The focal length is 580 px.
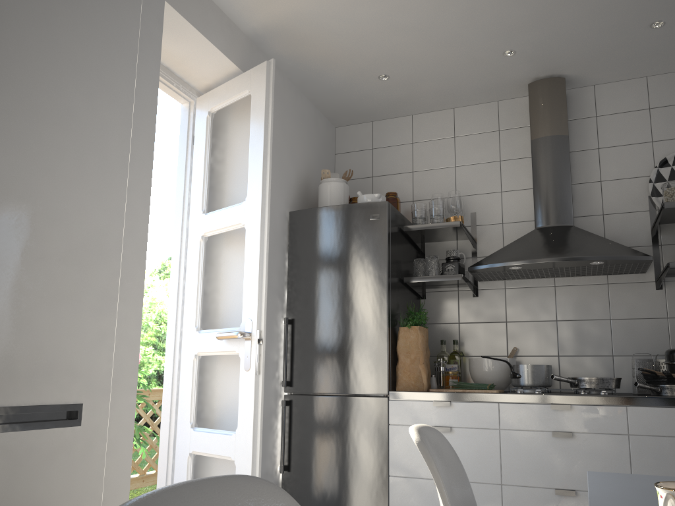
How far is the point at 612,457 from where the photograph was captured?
2.43 meters

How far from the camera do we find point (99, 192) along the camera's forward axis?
1.27 meters

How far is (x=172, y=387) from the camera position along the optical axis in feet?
9.15

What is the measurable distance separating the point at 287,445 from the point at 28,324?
2.09 metres

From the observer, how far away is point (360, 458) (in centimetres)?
282

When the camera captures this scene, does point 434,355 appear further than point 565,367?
Yes

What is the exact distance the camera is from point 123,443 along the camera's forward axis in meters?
1.29

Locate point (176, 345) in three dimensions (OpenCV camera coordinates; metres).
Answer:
(-0.78, 0.34, 2.82)

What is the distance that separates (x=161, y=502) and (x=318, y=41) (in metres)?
2.87

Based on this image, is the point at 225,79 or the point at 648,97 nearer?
the point at 225,79

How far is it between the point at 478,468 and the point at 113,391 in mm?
1862

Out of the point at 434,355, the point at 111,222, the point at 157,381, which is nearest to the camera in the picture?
the point at 111,222

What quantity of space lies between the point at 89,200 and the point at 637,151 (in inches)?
117

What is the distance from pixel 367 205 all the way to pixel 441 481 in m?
2.20

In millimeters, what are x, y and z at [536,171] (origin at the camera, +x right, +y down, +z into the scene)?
(1088, -569, 3188)

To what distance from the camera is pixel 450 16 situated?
2743 millimetres

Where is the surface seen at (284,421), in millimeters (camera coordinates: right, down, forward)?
(-271, 743, 2981)

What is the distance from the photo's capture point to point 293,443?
9.76 ft

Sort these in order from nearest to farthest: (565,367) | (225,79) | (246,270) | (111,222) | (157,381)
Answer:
1. (111,222)
2. (246,270)
3. (225,79)
4. (565,367)
5. (157,381)

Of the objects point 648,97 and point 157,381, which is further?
point 157,381

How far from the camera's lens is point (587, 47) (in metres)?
2.97

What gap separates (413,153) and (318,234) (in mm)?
1006

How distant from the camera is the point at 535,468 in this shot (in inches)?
99.8
